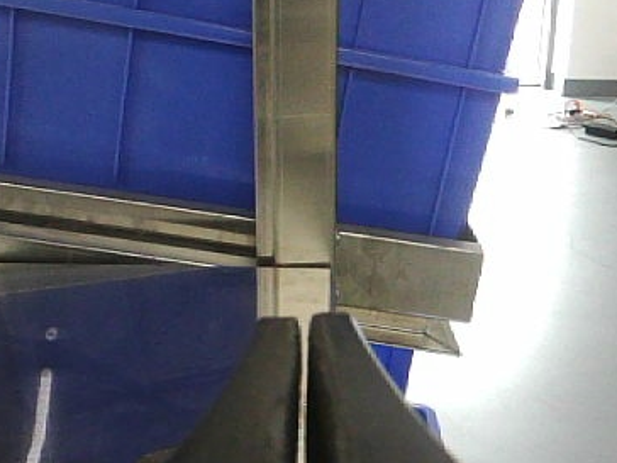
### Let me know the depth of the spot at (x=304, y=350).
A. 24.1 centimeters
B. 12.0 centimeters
B

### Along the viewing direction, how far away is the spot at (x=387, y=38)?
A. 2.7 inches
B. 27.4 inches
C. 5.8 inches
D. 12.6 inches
B

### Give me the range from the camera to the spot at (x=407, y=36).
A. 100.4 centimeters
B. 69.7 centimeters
B

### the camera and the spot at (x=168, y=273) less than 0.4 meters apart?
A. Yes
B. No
B

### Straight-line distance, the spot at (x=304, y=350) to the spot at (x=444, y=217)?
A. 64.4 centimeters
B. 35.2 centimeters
A

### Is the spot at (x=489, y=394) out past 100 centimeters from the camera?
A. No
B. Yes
B

